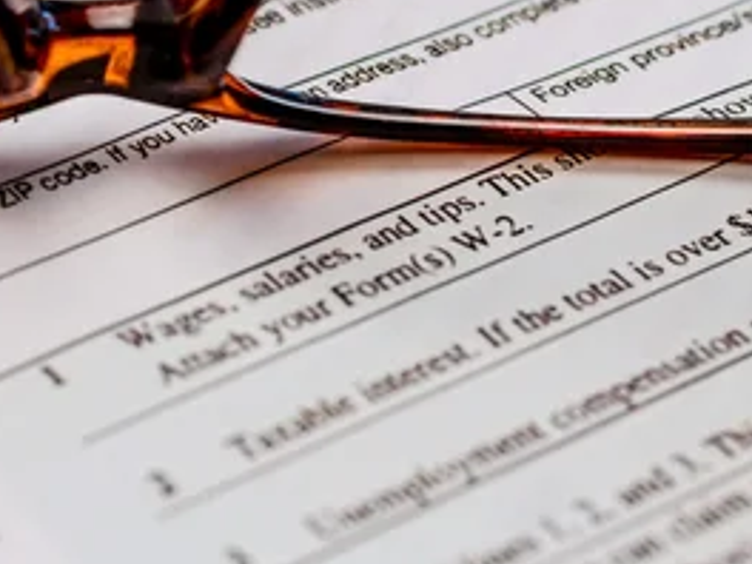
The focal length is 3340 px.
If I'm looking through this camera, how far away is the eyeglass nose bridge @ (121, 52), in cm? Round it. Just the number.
30
